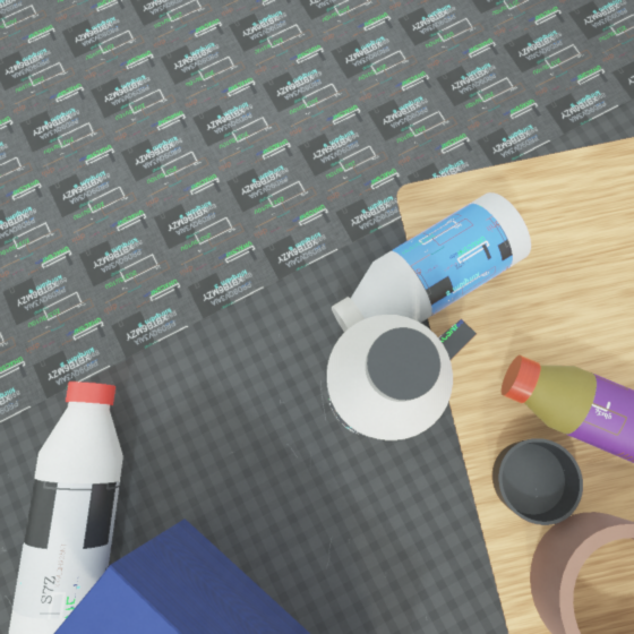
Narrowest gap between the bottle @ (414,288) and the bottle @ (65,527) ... 0.159 m
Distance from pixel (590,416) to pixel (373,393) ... 0.181 m
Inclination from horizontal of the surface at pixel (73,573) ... 35°
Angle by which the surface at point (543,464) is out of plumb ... 90°
